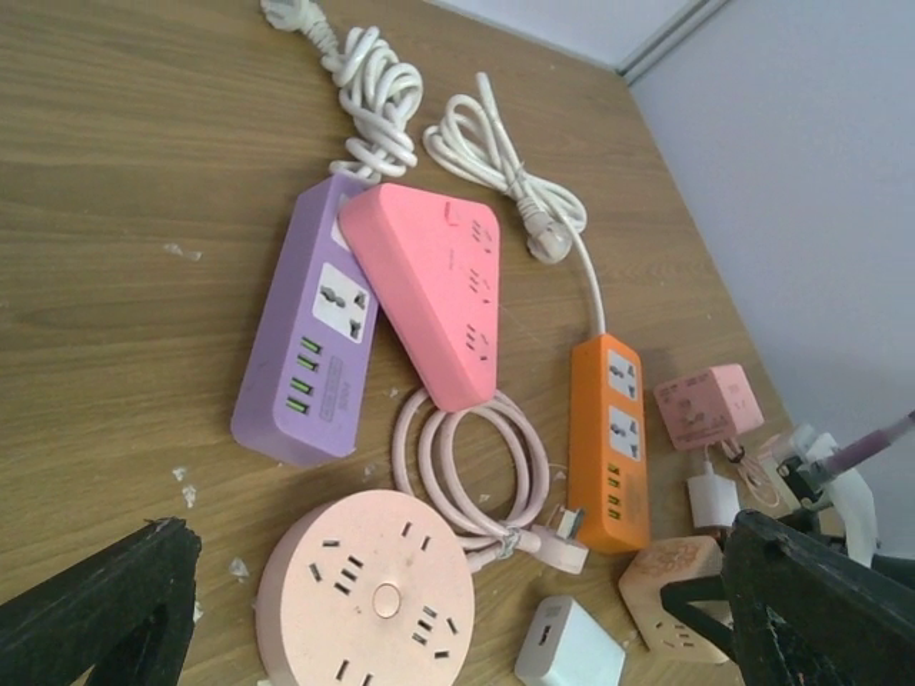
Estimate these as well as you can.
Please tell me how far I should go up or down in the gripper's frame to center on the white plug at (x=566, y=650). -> Down: 20.7 cm
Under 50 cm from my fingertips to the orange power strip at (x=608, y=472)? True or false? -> True
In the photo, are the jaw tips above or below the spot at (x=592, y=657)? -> Above
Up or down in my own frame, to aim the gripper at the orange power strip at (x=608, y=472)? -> Down
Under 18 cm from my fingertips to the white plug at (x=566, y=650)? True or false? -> False
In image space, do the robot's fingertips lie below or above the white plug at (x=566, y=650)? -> Above
